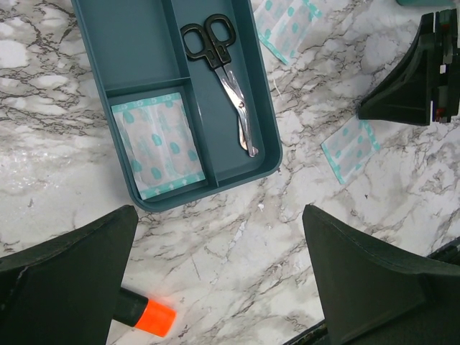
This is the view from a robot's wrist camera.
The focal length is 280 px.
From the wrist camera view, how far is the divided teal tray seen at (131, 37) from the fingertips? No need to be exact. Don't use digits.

one hundred ninety-six millimetres

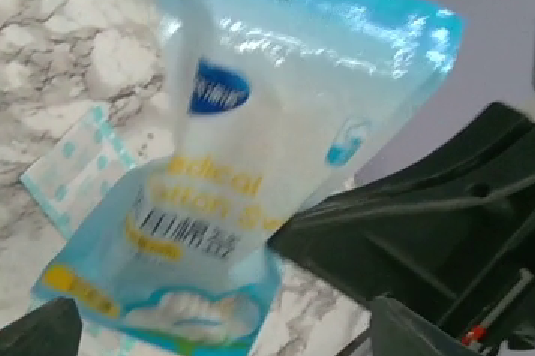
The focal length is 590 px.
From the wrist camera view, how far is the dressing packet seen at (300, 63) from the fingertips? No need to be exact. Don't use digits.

seventy-one millimetres

